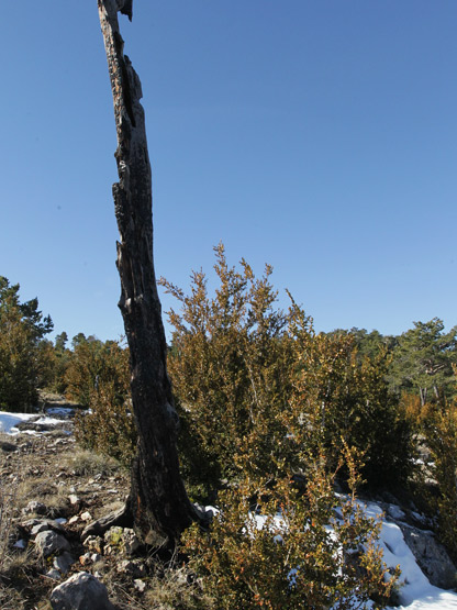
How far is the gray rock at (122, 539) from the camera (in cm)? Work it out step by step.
Endpoints: (104, 542), (140, 542)
True size ≈ 34.8 cm
Size in pixels = 140 − 104 = 36 px
Focal length ≈ 430 px
Depth = focal length × true size / size in pixels = 430 × 34.8 / 36 = 415.7 cm
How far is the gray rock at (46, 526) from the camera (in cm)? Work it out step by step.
Endpoints: (30, 531), (64, 528)
True size ≈ 33.5 cm
Size in pixels = √((64 − 30)² + (531 − 528)²) = 34 px
Depth = focal length × true size / size in pixels = 430 × 33.5 / 34 = 423.7 cm
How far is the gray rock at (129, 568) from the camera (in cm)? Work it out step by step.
Endpoints: (116, 567), (146, 569)
True size ≈ 28.0 cm
Size in pixels = √((146 − 116)² + (569 − 567)²) = 30 px
Depth = focal length × true size / size in pixels = 430 × 28.0 / 30 = 401.3 cm
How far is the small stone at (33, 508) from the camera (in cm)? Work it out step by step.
Endpoints: (22, 508), (47, 510)
True size ≈ 27.0 cm
Size in pixels = √((47 − 22)² + (510 − 508)²) = 25 px
Depth = focal length × true size / size in pixels = 430 × 27.0 / 25 = 464.4 cm
